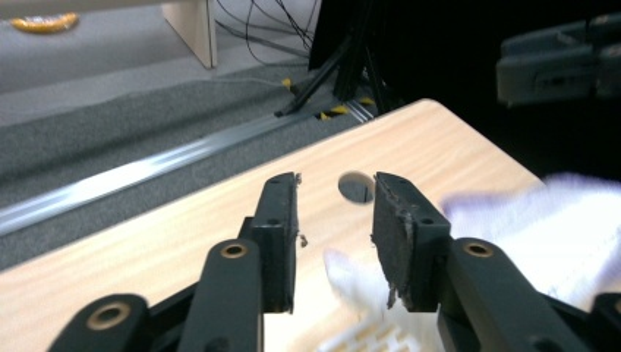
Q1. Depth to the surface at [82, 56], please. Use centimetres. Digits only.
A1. 142

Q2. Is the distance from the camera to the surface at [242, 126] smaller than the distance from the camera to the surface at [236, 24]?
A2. yes

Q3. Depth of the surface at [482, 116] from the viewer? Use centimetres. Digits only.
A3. 104

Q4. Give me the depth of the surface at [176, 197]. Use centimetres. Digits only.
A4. 104

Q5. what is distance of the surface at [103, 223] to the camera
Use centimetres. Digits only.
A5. 94

